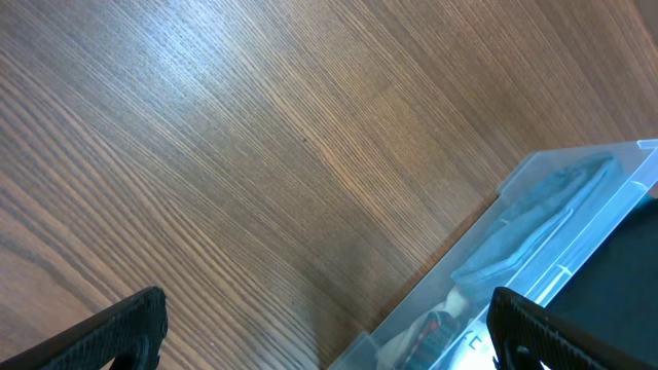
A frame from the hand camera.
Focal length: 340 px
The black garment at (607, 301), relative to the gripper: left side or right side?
right
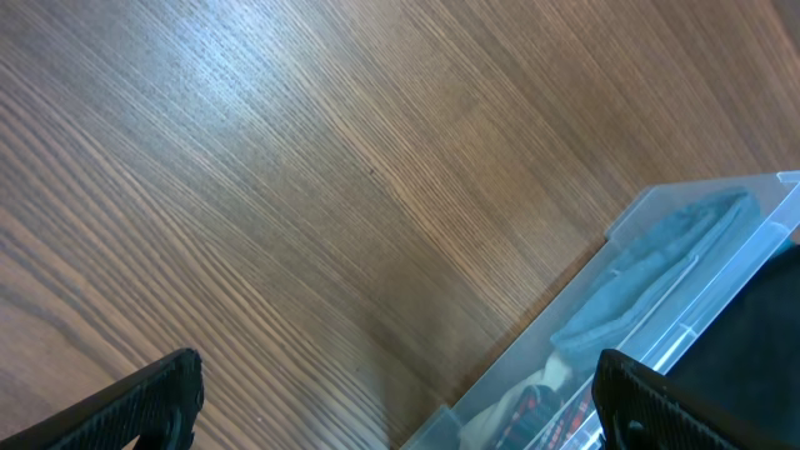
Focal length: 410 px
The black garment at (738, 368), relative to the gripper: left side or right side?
right
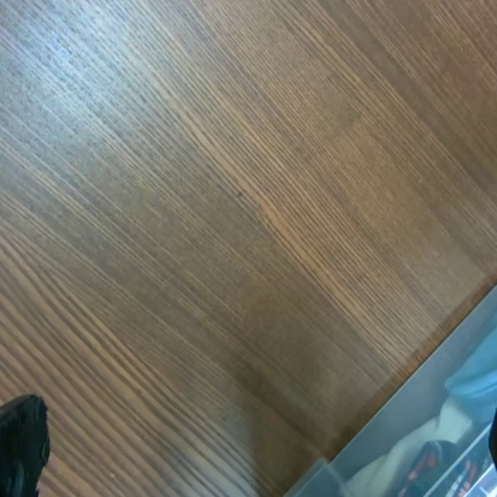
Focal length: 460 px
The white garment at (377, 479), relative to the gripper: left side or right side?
right
